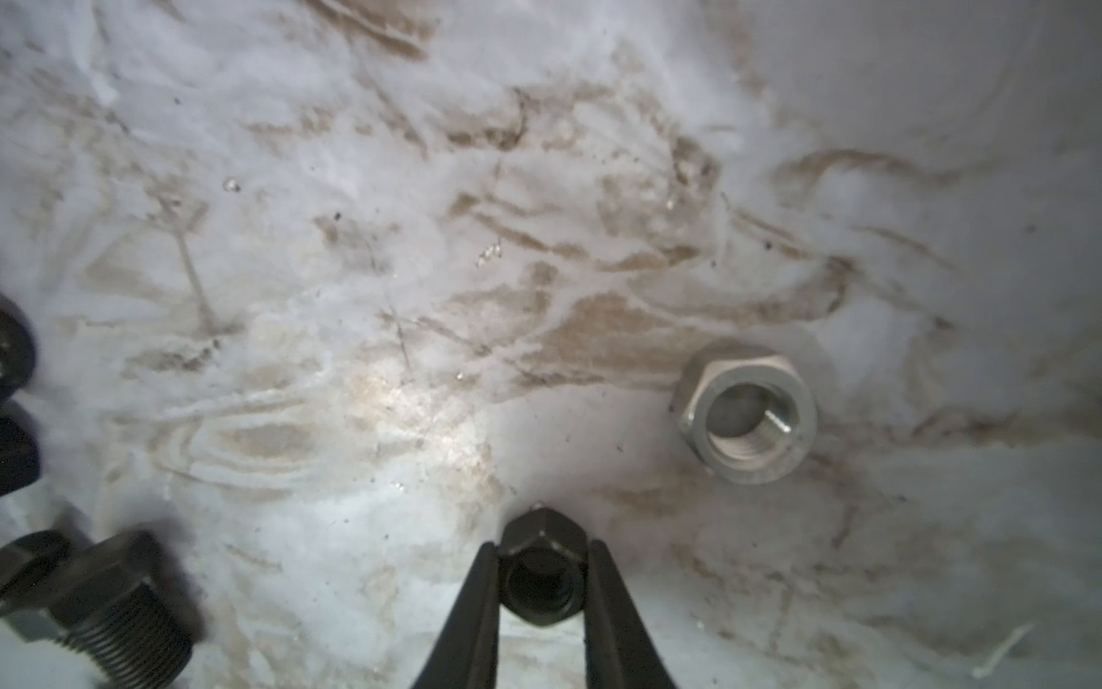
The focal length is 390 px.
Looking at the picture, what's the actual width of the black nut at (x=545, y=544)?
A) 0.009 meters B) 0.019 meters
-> B
